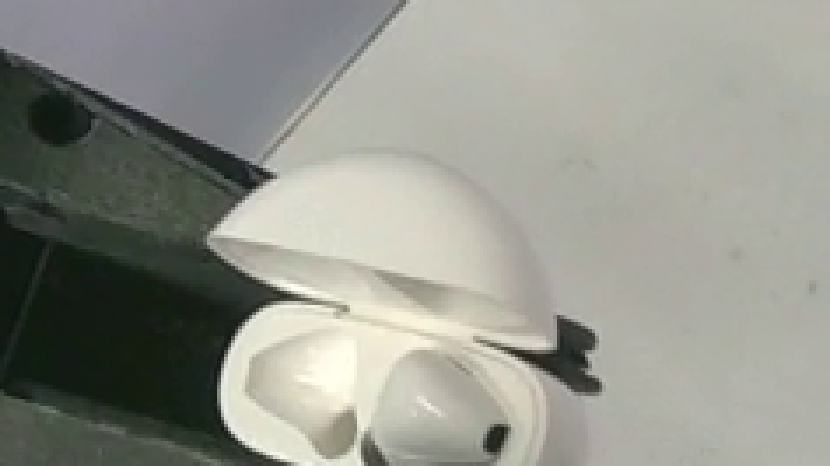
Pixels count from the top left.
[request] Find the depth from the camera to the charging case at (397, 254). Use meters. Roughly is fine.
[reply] 0.16 meters
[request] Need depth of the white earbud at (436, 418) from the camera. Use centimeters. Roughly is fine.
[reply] 16 centimeters
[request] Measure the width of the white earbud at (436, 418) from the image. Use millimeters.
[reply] 16 millimeters
